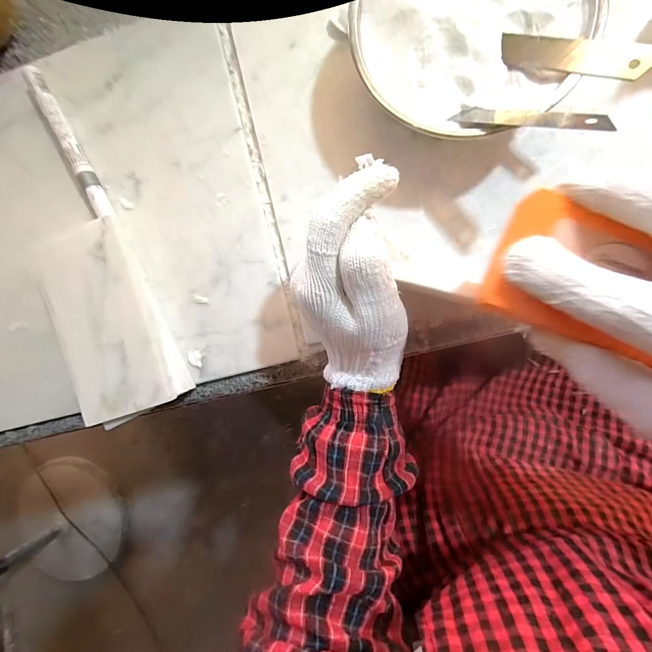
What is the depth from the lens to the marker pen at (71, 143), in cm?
29.7
